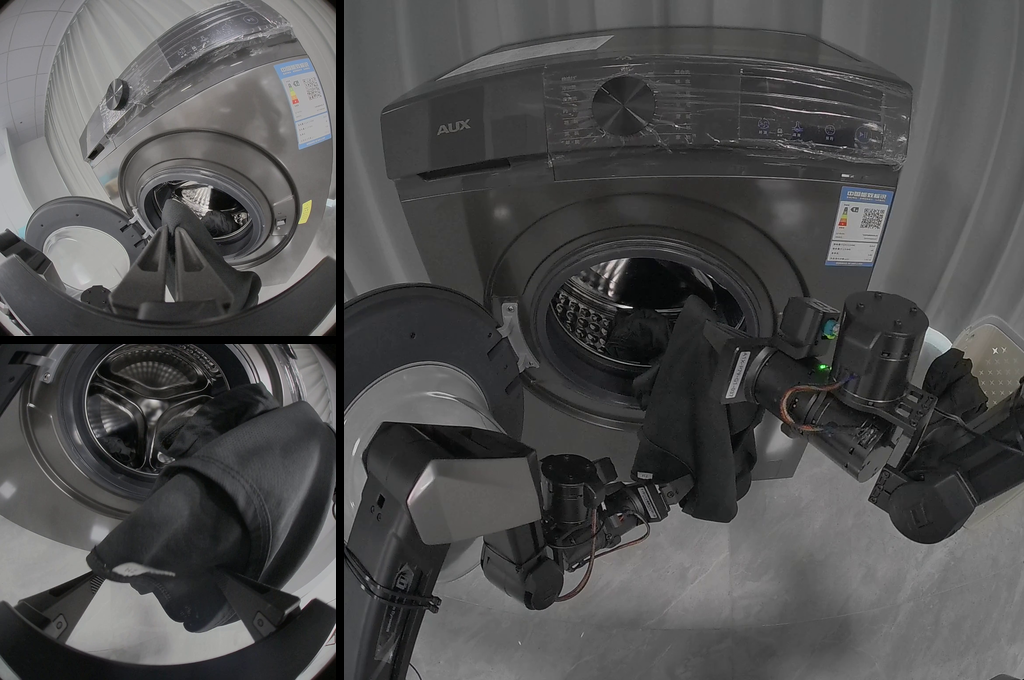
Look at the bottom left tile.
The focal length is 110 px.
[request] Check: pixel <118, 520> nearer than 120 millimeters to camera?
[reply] no
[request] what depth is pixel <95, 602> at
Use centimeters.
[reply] I'd estimate 25.5 centimeters.
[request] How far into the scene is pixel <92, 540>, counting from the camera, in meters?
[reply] Pixel <92, 540> sits about 0.285 meters away.
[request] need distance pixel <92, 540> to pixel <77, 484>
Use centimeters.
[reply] roughly 19.4 centimeters
